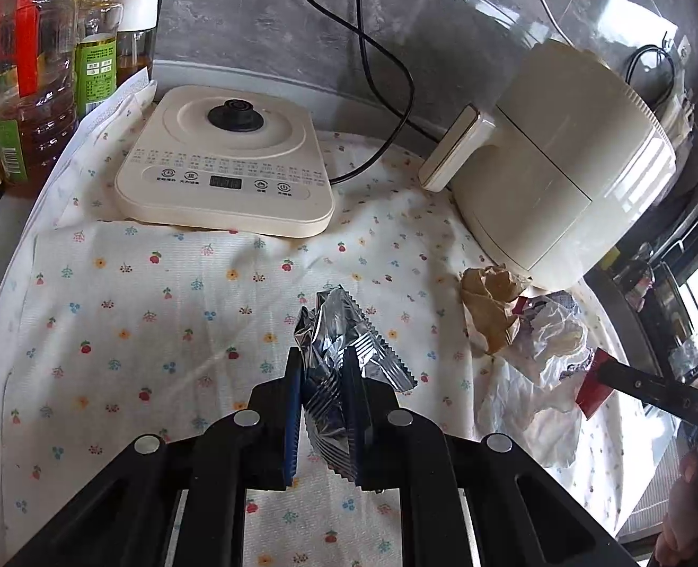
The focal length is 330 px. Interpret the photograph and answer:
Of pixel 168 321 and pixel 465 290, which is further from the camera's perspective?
pixel 465 290

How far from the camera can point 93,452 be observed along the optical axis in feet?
0.351

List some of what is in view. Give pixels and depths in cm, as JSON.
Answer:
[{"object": "crumpled brown paper", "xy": [493, 301], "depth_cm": 24.8}, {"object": "silver wrapper", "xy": [330, 335], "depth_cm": 12.6}, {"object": "flowered worktop", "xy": [135, 317], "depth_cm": 15.9}]

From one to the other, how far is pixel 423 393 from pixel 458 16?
1.405 feet

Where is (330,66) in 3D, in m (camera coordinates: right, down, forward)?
(-0.017, -0.264, 0.334)

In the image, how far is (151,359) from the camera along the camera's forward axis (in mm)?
151

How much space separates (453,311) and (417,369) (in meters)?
0.065

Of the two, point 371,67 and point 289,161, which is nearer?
point 289,161

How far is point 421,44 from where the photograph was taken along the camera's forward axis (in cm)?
32.4

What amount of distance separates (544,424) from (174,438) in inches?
11.17

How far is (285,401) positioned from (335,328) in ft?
0.152

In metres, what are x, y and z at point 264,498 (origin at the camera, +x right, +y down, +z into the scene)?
(-0.040, 0.108, 0.134)

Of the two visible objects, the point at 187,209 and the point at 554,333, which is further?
the point at 554,333

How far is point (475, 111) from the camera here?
10.76 inches

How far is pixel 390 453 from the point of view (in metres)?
0.074

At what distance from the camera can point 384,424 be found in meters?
0.080

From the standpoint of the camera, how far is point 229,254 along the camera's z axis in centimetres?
20.4

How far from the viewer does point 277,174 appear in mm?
247
